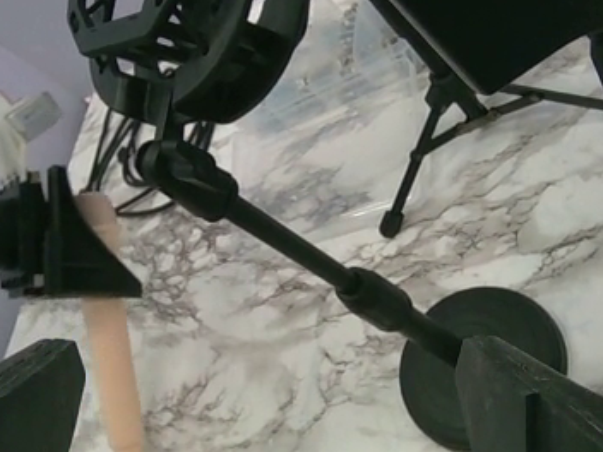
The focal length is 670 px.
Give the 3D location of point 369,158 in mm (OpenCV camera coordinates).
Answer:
(58, -58, 589)

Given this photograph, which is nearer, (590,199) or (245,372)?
(590,199)

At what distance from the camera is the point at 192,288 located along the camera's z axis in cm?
66.4

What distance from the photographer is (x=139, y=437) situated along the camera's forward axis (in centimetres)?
55.7

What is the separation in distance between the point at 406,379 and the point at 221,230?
28.6 centimetres

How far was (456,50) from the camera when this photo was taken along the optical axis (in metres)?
0.149

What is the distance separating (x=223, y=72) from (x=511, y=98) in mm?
348

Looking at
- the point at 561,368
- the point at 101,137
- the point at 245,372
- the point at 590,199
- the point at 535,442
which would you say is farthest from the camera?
the point at 101,137

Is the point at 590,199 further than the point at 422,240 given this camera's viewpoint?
No

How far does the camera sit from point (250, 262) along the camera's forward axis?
0.626 m

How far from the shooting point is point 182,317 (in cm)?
65.3

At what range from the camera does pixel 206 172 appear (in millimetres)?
252

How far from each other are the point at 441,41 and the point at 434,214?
377 mm

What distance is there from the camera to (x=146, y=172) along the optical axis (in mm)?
248

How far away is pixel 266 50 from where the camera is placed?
23.3 centimetres

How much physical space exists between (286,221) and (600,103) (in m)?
0.280

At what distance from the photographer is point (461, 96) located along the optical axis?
0.487 m

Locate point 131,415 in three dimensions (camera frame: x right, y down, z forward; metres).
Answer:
(-0.143, 0.159, 0.553)

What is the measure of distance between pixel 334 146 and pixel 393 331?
298 millimetres

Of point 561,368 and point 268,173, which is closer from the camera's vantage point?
point 561,368

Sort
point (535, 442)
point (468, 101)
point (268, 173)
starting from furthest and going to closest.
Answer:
point (268, 173), point (468, 101), point (535, 442)

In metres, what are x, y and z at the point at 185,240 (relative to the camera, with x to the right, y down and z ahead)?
(-0.122, 0.016, 0.707)

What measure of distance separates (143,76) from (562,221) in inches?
11.97
